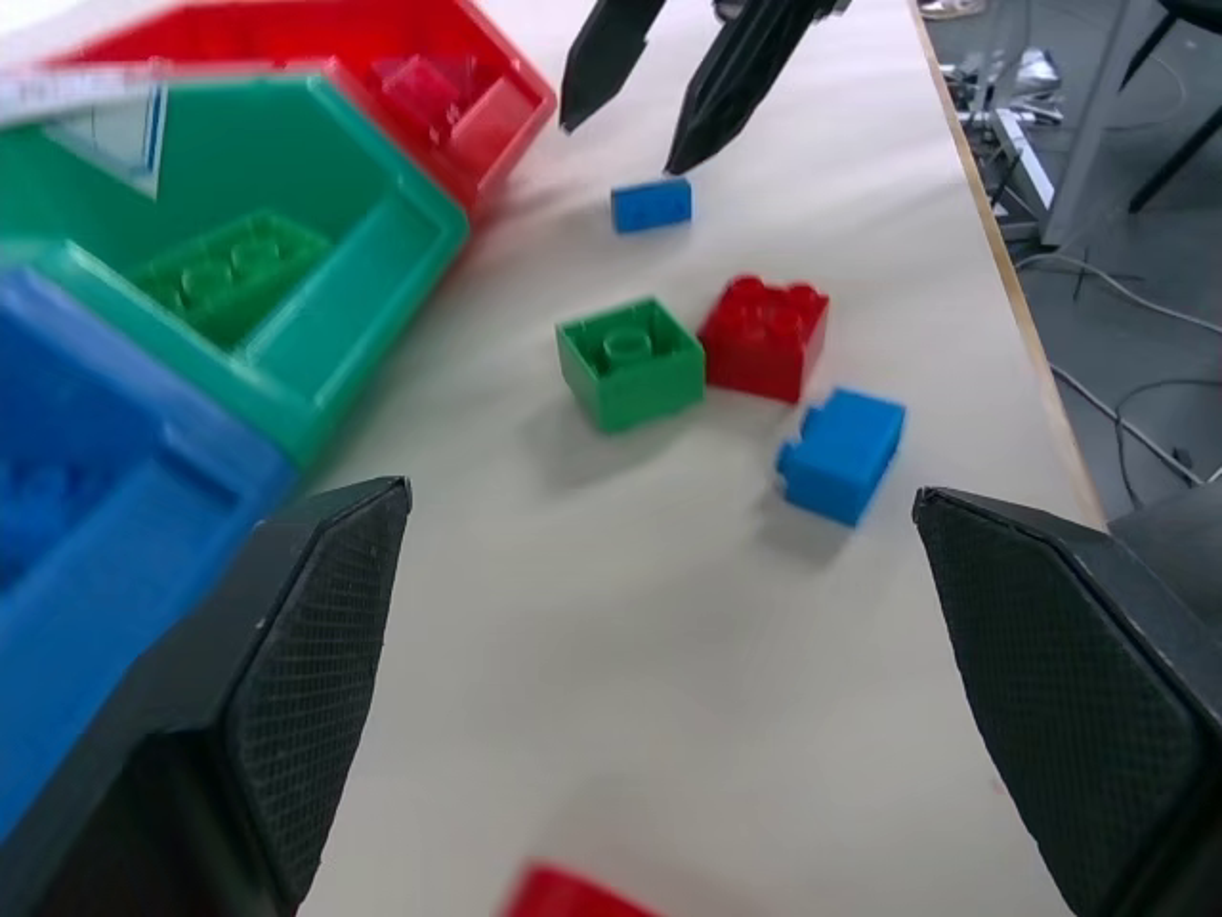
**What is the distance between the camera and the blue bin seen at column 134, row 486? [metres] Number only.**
0.152

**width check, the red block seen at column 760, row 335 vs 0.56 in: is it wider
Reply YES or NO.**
YES.

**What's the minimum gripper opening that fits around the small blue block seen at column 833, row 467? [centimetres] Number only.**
2.2

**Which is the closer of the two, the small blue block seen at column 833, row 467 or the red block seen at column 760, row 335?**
small blue block

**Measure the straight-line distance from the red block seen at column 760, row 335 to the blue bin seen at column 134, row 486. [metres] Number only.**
0.157

